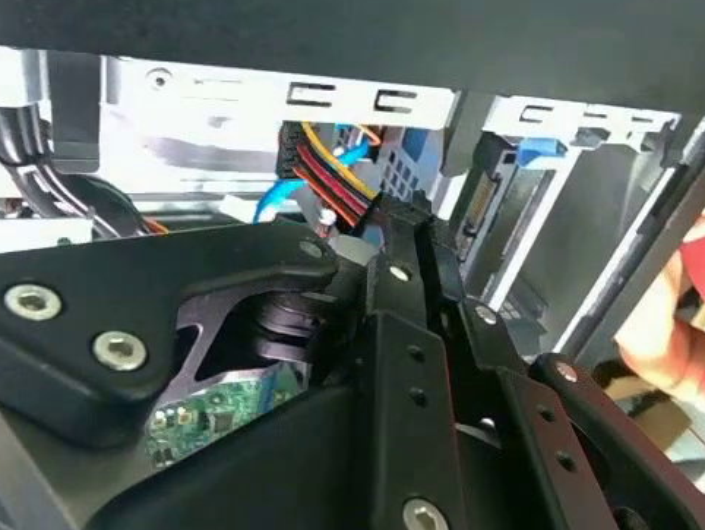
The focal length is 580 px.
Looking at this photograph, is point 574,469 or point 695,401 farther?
point 695,401

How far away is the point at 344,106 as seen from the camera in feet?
0.448

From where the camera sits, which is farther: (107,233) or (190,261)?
(107,233)

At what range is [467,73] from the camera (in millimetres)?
140

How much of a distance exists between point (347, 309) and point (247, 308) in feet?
0.066

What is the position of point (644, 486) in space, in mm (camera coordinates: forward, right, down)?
(99, 51, 39)

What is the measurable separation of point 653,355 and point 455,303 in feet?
2.014

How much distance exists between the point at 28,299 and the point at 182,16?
0.197 feet

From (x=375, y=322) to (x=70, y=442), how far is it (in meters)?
0.049

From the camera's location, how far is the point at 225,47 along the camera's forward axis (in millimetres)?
113

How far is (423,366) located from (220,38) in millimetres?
73

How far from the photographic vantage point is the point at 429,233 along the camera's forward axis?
154 millimetres

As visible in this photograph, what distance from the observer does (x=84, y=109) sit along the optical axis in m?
0.114

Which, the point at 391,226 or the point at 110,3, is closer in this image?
the point at 110,3

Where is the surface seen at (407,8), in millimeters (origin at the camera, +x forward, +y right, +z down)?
(123, 12, -55)

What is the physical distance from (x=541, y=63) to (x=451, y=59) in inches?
1.11

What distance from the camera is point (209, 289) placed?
9.4cm

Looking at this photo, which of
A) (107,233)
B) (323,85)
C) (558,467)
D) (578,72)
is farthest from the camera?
(107,233)

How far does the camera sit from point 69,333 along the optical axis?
73 mm

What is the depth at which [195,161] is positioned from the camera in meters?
0.320

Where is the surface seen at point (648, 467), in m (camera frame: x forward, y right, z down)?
(0.100, 0.052, 0.036)

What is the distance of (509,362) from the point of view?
11.7 cm

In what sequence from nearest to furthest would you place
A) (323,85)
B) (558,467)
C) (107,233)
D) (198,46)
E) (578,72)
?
(558,467) < (198,46) < (323,85) < (578,72) < (107,233)
